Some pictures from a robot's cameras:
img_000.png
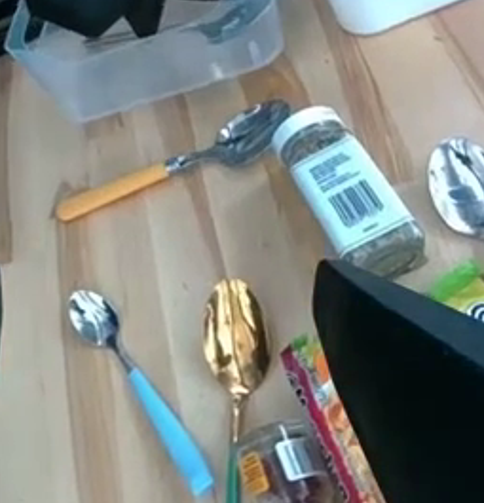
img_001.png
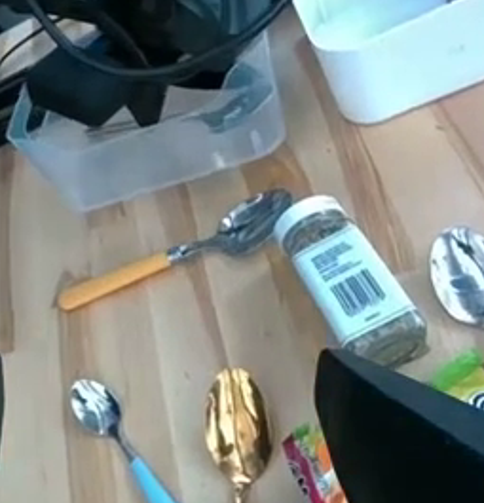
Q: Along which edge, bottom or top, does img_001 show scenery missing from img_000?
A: top
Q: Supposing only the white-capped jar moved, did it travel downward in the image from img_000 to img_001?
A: yes
